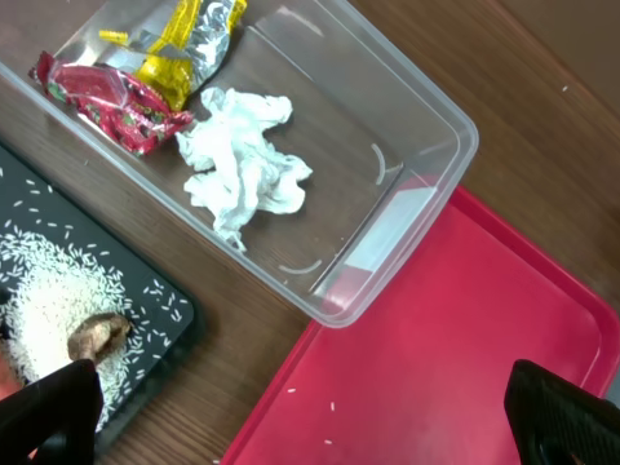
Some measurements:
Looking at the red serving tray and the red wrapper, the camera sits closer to the red wrapper.
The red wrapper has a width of 4.7 centimeters.
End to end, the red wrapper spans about 11.3 centimeters.
